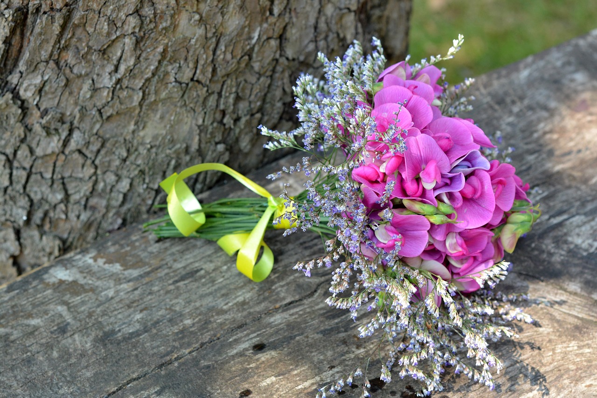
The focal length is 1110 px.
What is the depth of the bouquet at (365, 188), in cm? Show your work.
Edges: (147, 223), (534, 223)
Physical span ≈ 22.5 cm
Span in pixels = 534 - 147 = 387 px
Depth = focal length * physical span / span in pixels = 1110 * 22.5 / 387 = 64.5 cm
